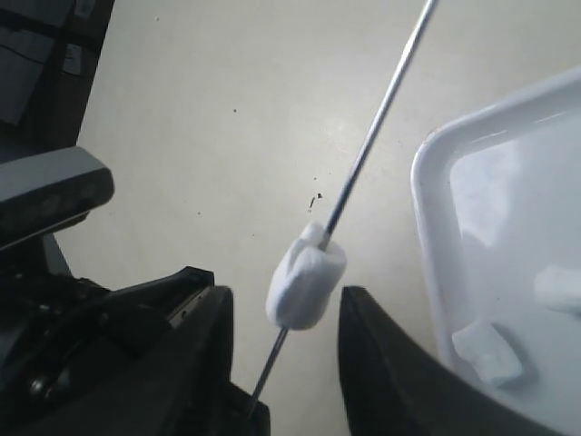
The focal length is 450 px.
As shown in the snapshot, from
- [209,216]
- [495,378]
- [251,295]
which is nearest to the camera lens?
[495,378]

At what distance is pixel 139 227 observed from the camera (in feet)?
1.729

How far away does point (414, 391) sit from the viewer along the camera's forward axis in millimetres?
72

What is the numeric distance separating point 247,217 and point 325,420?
0.164 m

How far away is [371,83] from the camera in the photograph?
29.5 centimetres

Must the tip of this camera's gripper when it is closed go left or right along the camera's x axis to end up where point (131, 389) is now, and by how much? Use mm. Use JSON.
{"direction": "left", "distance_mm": 24}

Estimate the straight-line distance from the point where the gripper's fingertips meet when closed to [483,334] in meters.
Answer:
0.143

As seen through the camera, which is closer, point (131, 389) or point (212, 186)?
point (131, 389)

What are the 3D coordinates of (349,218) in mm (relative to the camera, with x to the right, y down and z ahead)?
(40, 13, 294)

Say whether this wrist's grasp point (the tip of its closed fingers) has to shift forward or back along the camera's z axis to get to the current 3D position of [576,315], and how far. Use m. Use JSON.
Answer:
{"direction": "forward", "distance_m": 0.072}

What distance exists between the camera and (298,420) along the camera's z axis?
1.011 feet

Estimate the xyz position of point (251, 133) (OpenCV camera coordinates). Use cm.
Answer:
(-3.3, -5.7, 38.8)

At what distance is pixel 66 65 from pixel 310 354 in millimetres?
1521

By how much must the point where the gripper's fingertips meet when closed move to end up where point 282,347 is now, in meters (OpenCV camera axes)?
(-0.004, 0.076, 0.207)

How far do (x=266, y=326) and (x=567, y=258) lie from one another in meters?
0.214

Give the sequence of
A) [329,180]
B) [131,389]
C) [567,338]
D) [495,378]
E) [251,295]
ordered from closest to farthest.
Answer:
[131,389], [567,338], [495,378], [329,180], [251,295]

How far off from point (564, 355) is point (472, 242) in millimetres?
63

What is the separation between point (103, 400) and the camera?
0.219 feet

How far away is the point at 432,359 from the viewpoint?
0.274ft

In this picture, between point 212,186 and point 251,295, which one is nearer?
point 251,295

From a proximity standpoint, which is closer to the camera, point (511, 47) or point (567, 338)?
point (567, 338)

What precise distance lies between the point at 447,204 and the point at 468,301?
0.051 m

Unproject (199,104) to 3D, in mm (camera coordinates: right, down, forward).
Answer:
(-92, -97, 459)

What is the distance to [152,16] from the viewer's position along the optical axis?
1.885 ft

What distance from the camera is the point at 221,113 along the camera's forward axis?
42.7 cm

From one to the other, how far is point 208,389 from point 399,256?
192 mm

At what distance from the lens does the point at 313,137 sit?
1.083 feet
